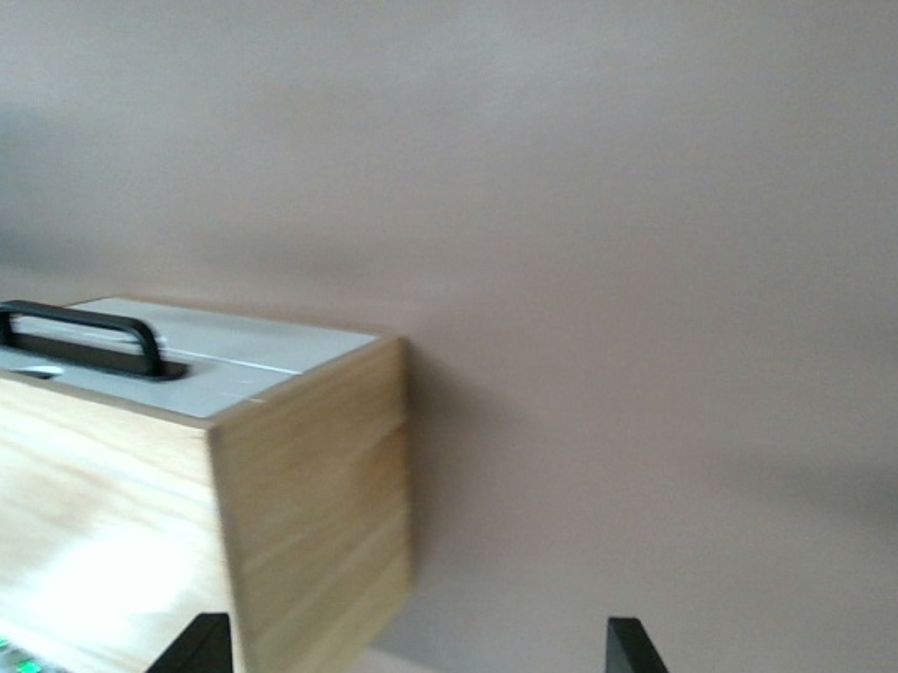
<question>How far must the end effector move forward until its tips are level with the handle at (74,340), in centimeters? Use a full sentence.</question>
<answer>The forward offset of the handle at (74,340) from the gripper's fingertips along the gripper's pointing direction is 32.5 centimeters.</answer>
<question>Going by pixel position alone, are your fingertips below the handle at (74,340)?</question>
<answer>Yes.</answer>
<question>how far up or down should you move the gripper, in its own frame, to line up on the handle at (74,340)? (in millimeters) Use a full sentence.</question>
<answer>The up/down move of the end effector in its own frame that lines it up with the handle at (74,340) is 66 millimeters up.</answer>
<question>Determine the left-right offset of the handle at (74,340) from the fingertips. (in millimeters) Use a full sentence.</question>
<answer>With respect to the gripper tips, the lateral displacement of the handle at (74,340) is 282 millimeters to the left.</answer>
